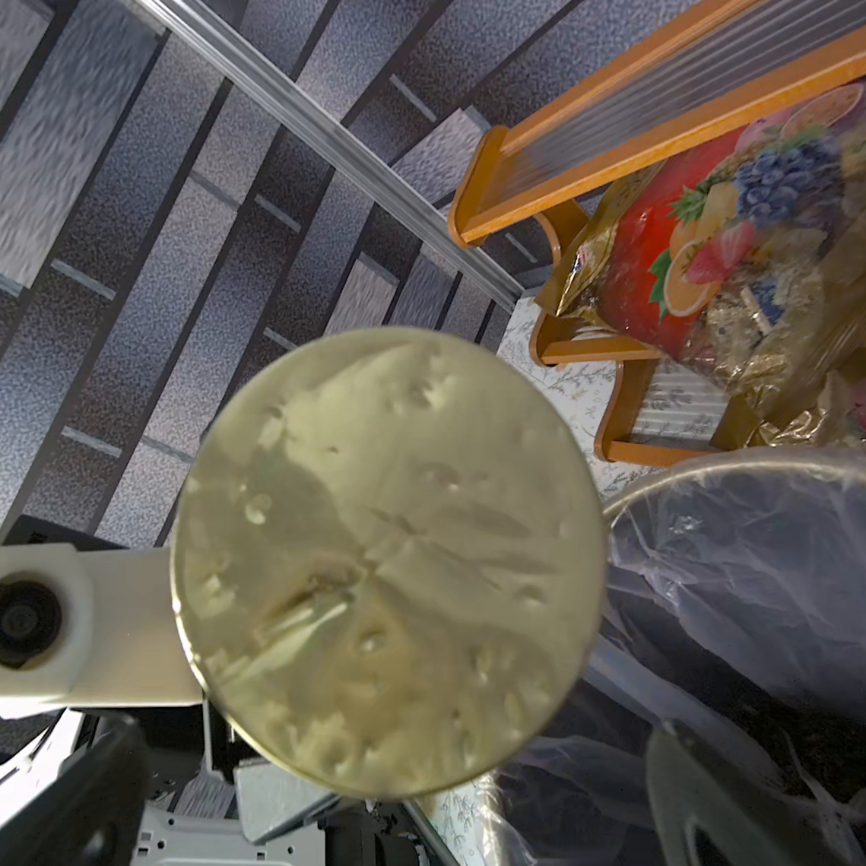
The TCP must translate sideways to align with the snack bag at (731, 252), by 8 in right.
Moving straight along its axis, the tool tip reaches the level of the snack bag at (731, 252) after 11 in.
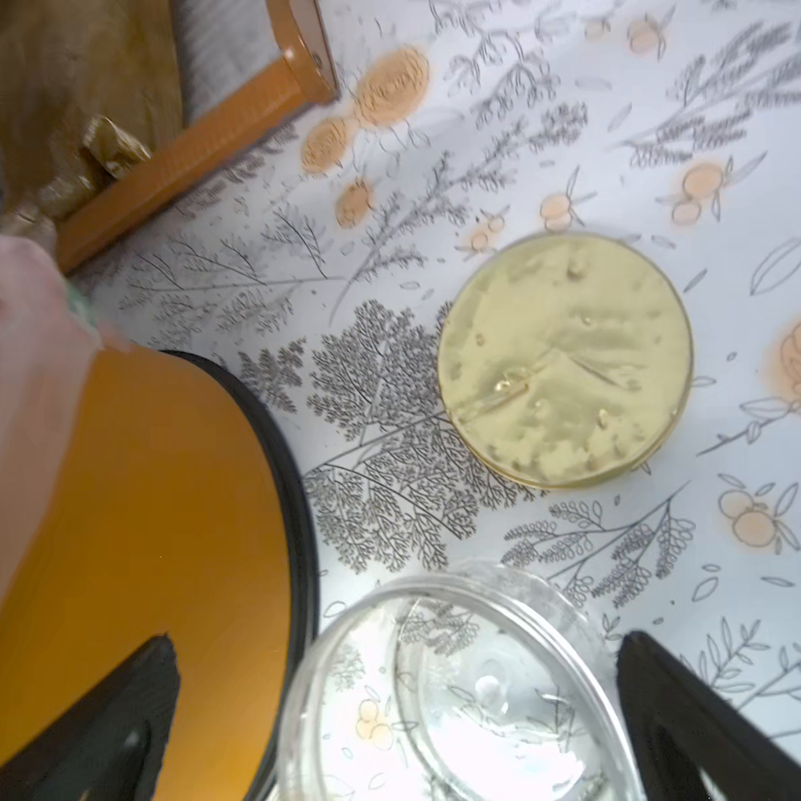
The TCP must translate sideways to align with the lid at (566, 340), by 2 in right.
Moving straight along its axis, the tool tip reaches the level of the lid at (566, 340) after 3 in.
